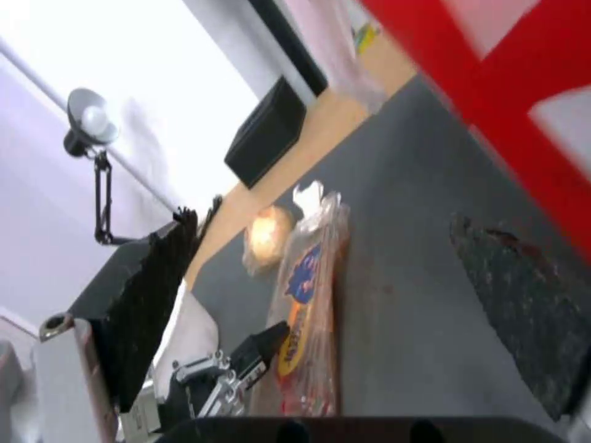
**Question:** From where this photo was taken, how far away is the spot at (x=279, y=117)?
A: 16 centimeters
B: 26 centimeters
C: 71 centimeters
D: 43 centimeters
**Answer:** C

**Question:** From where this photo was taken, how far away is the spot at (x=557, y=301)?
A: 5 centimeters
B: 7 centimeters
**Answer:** B

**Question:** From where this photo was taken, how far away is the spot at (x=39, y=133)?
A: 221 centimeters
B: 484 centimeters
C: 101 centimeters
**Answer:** C

